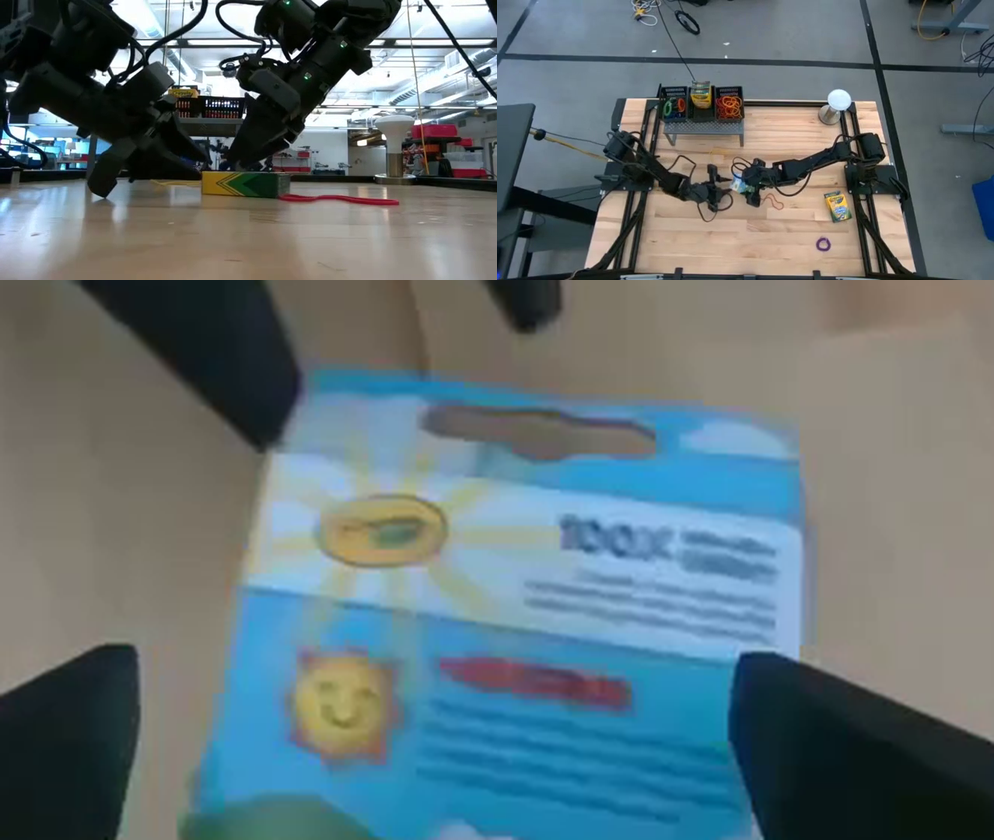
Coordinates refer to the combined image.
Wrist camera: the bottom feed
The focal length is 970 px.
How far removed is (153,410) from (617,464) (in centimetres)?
8.0

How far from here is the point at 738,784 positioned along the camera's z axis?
12.3 centimetres

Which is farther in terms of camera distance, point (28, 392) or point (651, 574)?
point (28, 392)

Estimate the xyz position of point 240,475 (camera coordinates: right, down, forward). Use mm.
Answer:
(-43, -14, 159)

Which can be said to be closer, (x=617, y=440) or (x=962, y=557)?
(x=617, y=440)

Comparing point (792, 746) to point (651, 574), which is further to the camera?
point (651, 574)

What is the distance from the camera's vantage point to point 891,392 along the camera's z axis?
17.2 centimetres

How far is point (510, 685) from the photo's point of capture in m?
0.125

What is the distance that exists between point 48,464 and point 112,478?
0.47 inches

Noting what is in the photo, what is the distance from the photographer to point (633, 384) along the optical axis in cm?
16.9

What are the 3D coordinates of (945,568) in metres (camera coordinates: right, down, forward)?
(0.069, 0.001, 0.162)

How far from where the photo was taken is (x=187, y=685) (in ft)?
0.482

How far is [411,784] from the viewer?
120 mm

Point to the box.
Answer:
(504,736)

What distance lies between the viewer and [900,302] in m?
0.178

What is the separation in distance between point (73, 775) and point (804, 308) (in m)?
0.144

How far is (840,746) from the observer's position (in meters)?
0.093

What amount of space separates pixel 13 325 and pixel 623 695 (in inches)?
4.95
